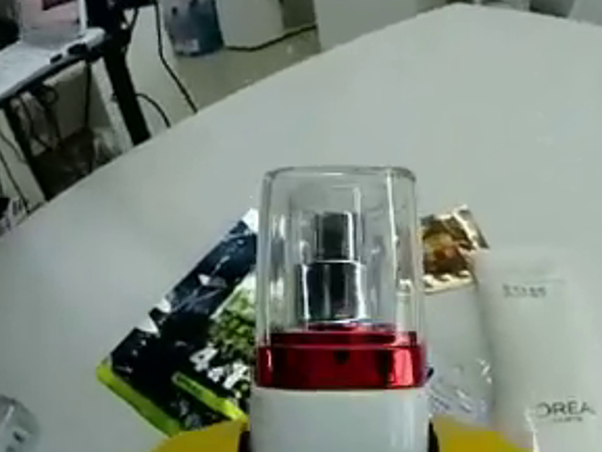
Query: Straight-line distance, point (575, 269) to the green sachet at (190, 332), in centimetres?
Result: I get 23.1 centimetres.
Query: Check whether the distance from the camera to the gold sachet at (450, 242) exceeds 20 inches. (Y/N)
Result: N.
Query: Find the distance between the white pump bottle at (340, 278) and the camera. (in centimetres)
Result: Maybe 9.2 centimetres.
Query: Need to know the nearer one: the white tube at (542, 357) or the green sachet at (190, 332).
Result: The white tube is nearer.
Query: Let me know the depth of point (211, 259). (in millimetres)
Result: Estimated at 288 millimetres.
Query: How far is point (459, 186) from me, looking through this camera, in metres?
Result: Looks like 0.312 metres.
